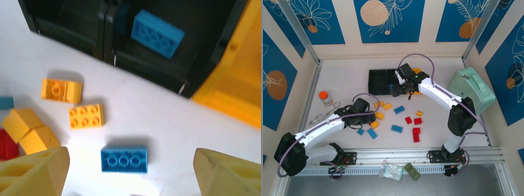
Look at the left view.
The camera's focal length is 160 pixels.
forward TCP travel left to the yellow bin at (x=239, y=78) (inches): 5.3
the blue lego at (x=124, y=160) distance along gripper axis (inches): 3.5
lateral correction for the yellow bin at (x=239, y=78): right
the blue lego at (x=124, y=160) vert. offset from the gripper axis, wrist cam (inches): down 4.1
TCP lateral offset to the blue lego at (x=124, y=160) (inches): left 0.4
